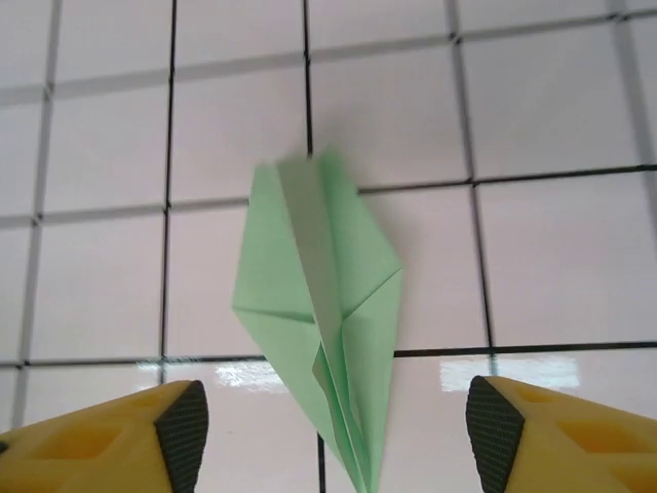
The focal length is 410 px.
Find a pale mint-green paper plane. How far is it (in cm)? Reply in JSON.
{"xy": [318, 287], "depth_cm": 22.5}
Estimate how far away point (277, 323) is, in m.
0.25
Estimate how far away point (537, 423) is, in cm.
6.8
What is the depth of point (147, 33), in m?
0.30
